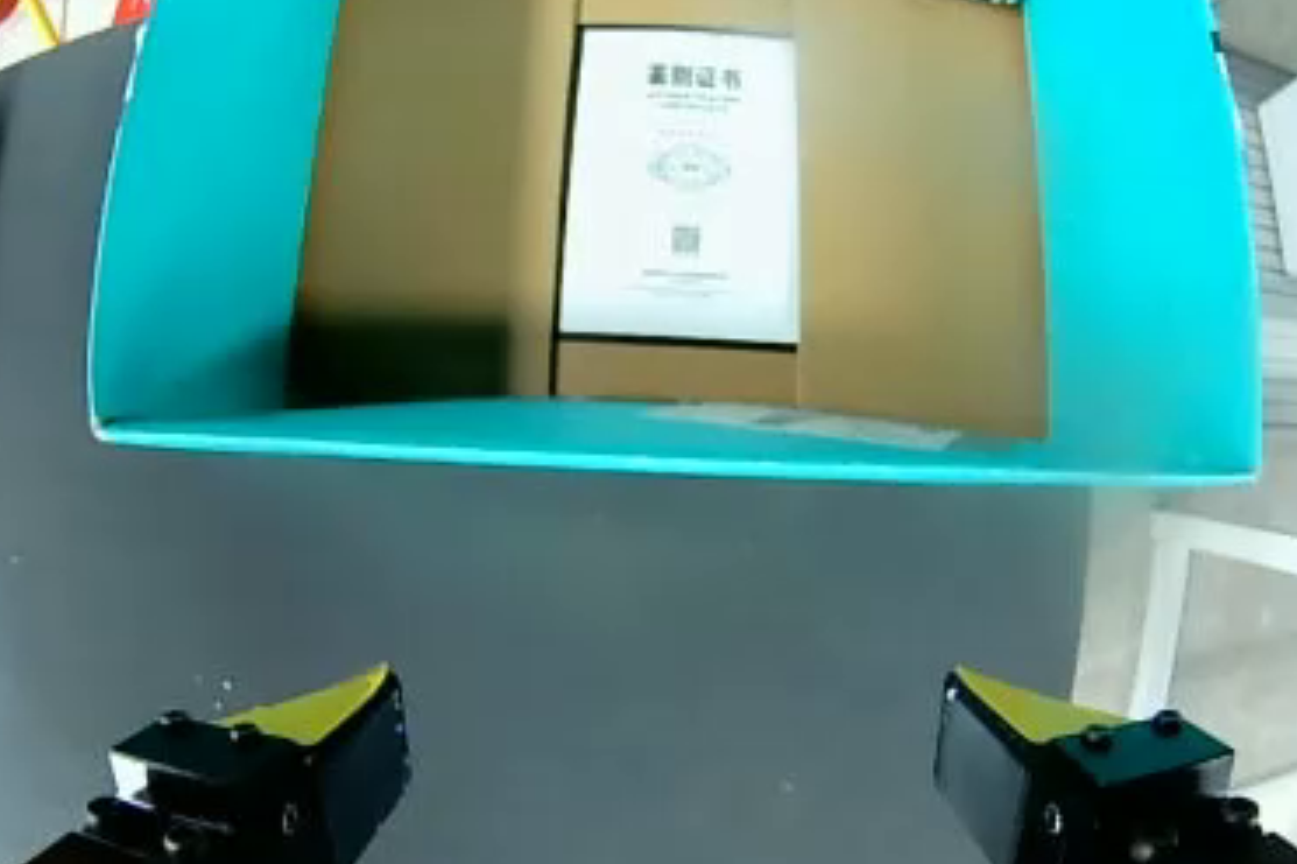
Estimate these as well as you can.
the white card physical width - 11 centimetres
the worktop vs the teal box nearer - the teal box
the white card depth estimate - 35 centimetres
